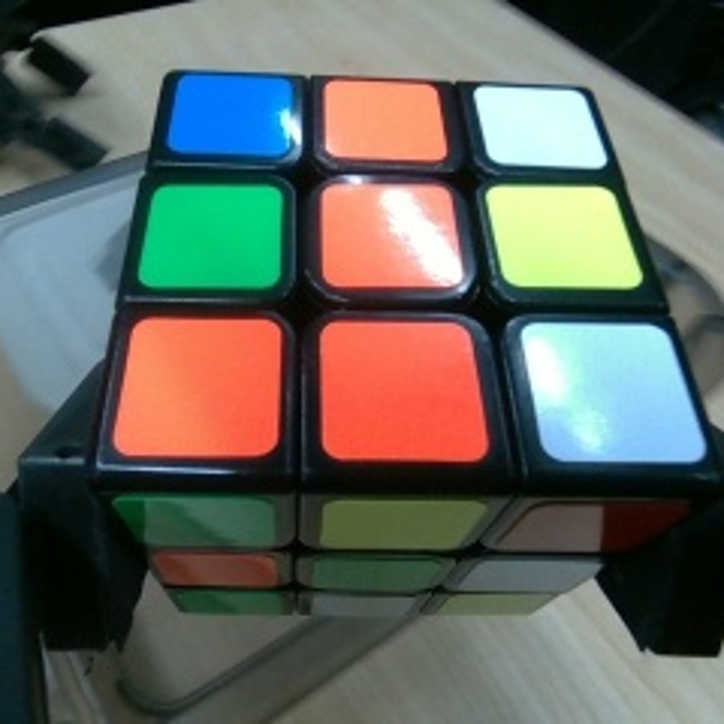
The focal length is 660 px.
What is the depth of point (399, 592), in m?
0.095
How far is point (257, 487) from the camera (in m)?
0.063
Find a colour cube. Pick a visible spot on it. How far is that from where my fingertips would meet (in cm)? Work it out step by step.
Where the fingertips would meet: pixel (343, 399), depth: about 11.2 cm
Colour cube: pixel (405, 429), depth: about 6.5 cm
Ahead = object depth - fingertip depth = 6.5 - 11.2 = -4.7 cm
Right of the fingertips: about 0.2 cm
Down from the fingertips: about 0.0 cm
Straight-line distance = sqrt(ahead^2 + right^2 + down^2) = sqrt((-4.7)^2 + 0.2^2 + 0.0^2) = 4.7 cm
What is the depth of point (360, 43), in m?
0.546
